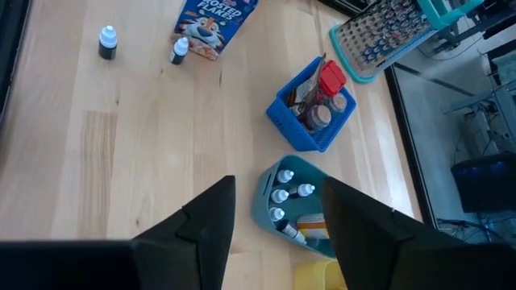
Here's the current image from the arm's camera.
If the gripper must move away from the white cap at column 108, row 33, should it shift right or left in this view? Answer: right
Swinging the camera to the left, is the white cap at column 108, row 33 lost from view later or earlier than the middle of the current shot? Answer: later
